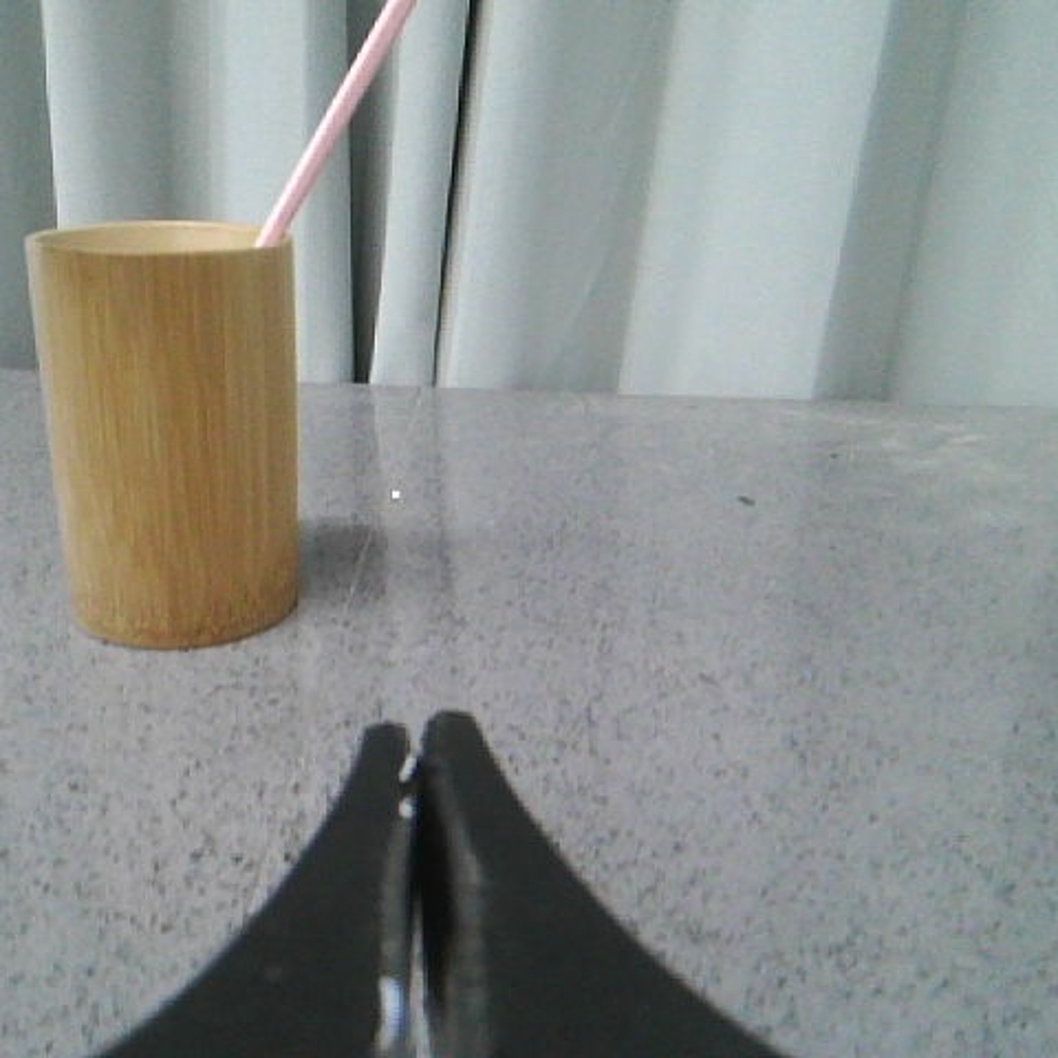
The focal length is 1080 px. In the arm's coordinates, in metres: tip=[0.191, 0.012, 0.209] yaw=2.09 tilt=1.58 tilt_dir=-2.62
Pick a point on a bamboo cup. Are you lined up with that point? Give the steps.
Bamboo cup: pixel (166, 318)
Spot straight below the gripper: below the picture
Gap right in the picture ≈ -0.077 m
Gap up in the picture ≈ 0.218 m
Picture right, in the arm's axes = (cos(yaw), sin(yaw)) = (cos(2.09), sin(2.09)) = (-0.496, 0.868)
Picture up, in the arm's axes = (-sin(yaw), cos(yaw)) = (-0.868, -0.496)
Move = gap right · picture right + gap up · picture up = -0.077 · (-0.496, 0.868) + 0.218 · (-0.868, -0.496) = (-0.151, -0.175) m
Target = tip + move = (0.191, 0.012) + (-0.151, -0.175) = (0.040, -0.163) m
Distance to move = √((-0.151)² + (-0.175)²) = 0.231 m
Lined up (within 0.02 m)? 0.231 ≥ 0.02, so no
